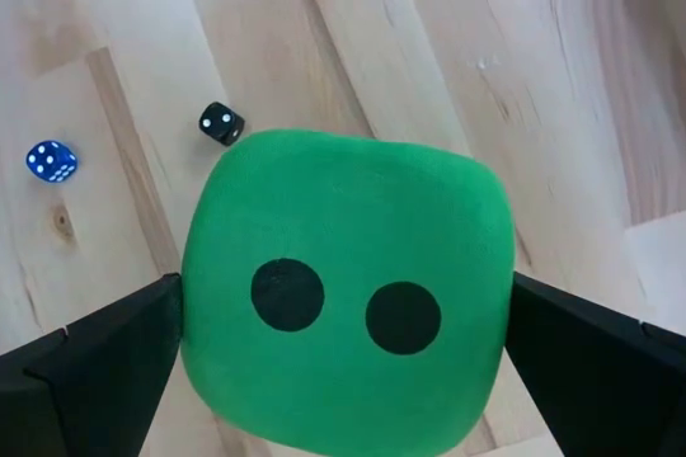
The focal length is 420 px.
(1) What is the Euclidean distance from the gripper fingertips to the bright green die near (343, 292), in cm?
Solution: 2.2 cm
